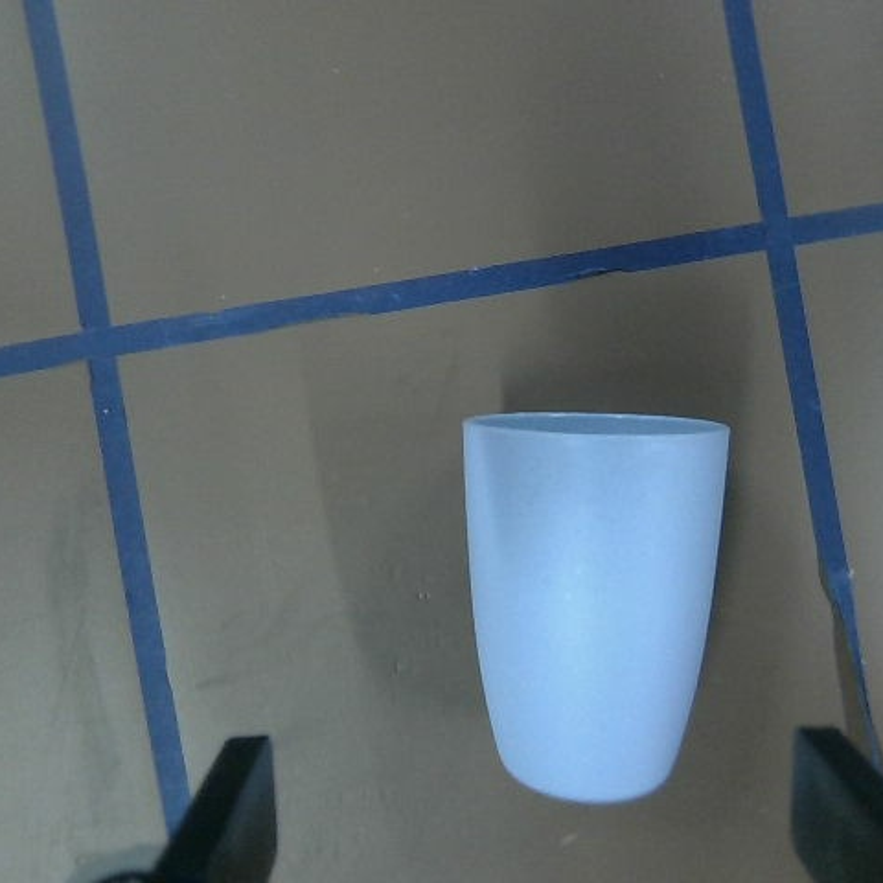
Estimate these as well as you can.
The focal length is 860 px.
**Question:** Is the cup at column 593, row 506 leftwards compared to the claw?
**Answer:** No

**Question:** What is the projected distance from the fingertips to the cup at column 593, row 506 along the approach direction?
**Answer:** The approach-axis offset between the TCP and the cup at column 593, row 506 is 6.8cm.

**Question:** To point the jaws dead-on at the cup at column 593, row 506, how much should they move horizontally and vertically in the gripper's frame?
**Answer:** In the gripper's own frame, pointing the fingers straight at the cup at column 593, row 506 calls for a shift of 2.1cm to the right and 3.5cm up.

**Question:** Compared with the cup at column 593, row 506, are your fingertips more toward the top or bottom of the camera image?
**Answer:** The fingertips are nearer the bottom of the camera image than the cup at column 593, row 506.

